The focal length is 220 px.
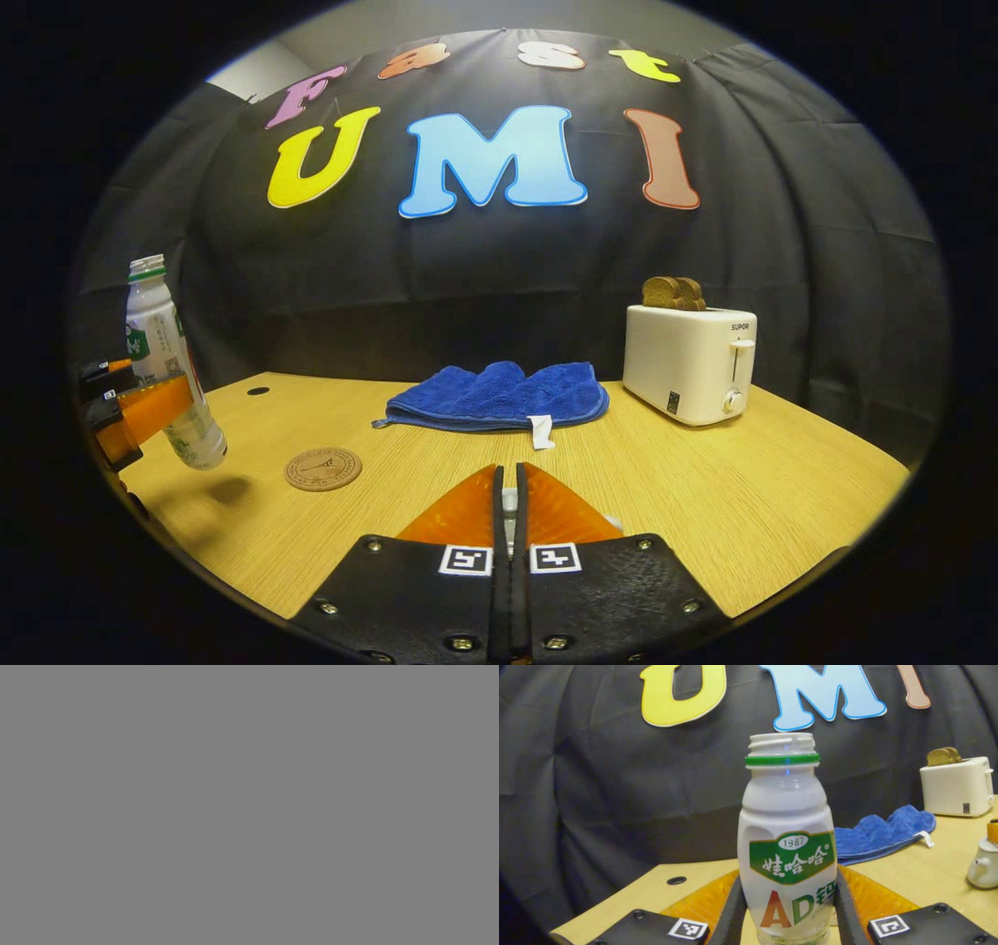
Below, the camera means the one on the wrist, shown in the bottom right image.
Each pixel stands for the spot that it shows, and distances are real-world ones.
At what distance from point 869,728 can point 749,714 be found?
375 millimetres

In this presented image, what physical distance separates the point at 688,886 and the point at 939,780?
768mm

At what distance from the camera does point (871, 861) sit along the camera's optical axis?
391 millimetres

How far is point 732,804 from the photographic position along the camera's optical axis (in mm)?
609

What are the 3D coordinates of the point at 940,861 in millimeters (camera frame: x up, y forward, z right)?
(-143, 261, 343)

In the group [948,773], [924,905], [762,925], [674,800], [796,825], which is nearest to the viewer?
[796,825]

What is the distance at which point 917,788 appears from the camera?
52.4 centimetres

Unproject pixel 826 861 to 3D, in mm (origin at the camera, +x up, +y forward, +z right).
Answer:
(-37, 107, 41)

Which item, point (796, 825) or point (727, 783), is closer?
point (796, 825)

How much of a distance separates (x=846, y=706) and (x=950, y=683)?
0.590 meters

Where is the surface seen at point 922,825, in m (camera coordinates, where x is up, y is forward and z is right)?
(-0.079, 0.401, 0.427)

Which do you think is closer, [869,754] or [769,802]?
[769,802]

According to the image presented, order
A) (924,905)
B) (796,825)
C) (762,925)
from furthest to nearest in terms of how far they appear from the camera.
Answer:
(924,905) > (762,925) > (796,825)

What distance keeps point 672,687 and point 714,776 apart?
1.321 ft

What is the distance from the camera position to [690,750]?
2.009 ft

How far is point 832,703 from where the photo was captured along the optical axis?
0.528 metres

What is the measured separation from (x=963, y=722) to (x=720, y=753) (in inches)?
37.94

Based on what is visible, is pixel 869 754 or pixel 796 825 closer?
pixel 796 825

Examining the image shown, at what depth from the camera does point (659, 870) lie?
639 mm

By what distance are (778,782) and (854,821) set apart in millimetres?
555

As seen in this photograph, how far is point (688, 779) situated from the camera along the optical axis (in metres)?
0.622

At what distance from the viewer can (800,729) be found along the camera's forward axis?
1.826 ft

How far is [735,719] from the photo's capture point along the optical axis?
0.580 m
